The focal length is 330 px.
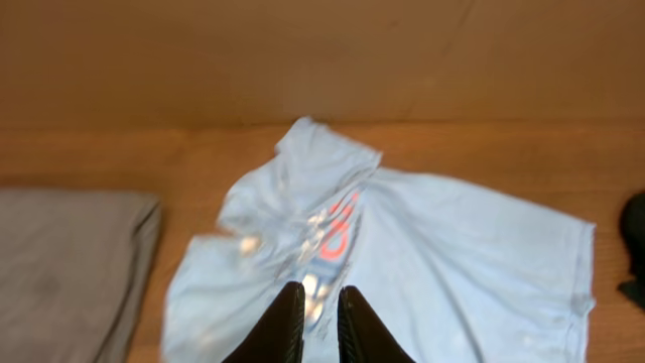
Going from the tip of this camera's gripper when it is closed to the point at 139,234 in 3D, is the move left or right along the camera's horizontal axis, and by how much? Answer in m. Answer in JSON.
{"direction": "left", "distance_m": 0.256}

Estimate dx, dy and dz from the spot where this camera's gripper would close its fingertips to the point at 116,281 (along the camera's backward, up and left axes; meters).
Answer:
(-0.316, -0.092, 0.262)

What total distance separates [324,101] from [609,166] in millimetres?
620

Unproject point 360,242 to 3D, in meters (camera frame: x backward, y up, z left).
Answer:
(-0.554, -0.101, -0.061)

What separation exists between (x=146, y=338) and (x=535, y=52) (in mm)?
731

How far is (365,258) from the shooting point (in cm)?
54.4

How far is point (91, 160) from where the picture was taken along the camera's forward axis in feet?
1.865

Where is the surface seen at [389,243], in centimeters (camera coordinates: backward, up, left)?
(-55.9, -10.4, -11.2)

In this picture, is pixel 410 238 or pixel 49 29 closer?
pixel 49 29

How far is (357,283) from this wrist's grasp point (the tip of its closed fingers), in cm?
45.3

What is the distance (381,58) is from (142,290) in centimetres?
50.5

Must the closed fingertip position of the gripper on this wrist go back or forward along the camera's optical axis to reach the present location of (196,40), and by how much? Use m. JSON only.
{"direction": "forward", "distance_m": 0.339}

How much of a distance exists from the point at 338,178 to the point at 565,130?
53.0 centimetres

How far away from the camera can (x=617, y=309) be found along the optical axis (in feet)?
1.820

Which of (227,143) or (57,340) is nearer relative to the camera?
(57,340)

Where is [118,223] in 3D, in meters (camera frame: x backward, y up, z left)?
(-0.432, -0.054, 0.274)

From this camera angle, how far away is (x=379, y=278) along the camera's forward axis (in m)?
0.532

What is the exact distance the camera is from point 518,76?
56.9 cm

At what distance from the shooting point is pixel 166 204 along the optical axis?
55.0 cm

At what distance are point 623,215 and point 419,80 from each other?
48.7 centimetres

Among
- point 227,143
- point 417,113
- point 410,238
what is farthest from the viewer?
point 417,113

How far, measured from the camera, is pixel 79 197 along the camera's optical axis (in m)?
0.447

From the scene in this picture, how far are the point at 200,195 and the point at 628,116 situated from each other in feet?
3.064

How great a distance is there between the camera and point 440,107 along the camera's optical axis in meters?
0.640

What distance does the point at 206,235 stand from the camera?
53.4 cm

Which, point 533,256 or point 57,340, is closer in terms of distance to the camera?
point 57,340

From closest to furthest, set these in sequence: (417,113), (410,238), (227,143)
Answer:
(410,238)
(227,143)
(417,113)
